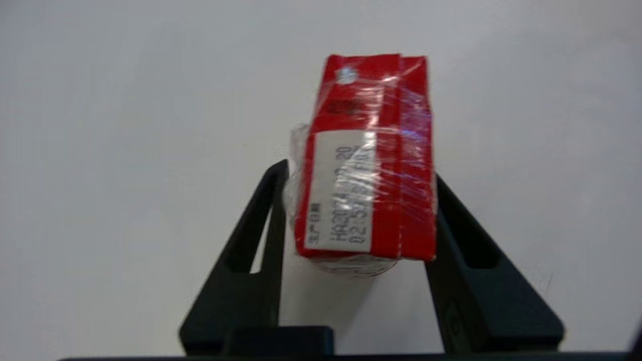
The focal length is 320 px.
<question>If you measured straight from the surface at <319, 295> to the milk at <368, 165> with a ruler, what would you get (millimeters)?</question>
<answer>about 86 millimeters</answer>
<question>The surface at <319, 295> or the surface at <387, 251>: which one is nearer the camera?</question>
<answer>the surface at <387, 251></answer>
<question>Is distance camera to the milk at <368, 165> smaller than 100 millimeters? Yes or no?</question>
<answer>yes</answer>
<question>Could you check if the surface at <16, 295> is closer to the camera than 340 millimeters? Yes or no?</question>
<answer>yes</answer>
<question>Work out how far the surface at <57, 223> is from the camera's viewpoint. In millimeters, please.</question>
<answer>about 155 millimeters</answer>
<question>Looking at this photo, what's the depth of the surface at <83, 174> (millimeters)?</question>
<answer>about 161 millimeters</answer>
<question>How far does the camera sit from the surface at <241, 16> (millimeters)?</question>
<answer>about 186 millimeters</answer>
<question>For this image, determine the depth of the surface at <228, 68>. In millimeters, please.</question>
<answer>about 177 millimeters</answer>
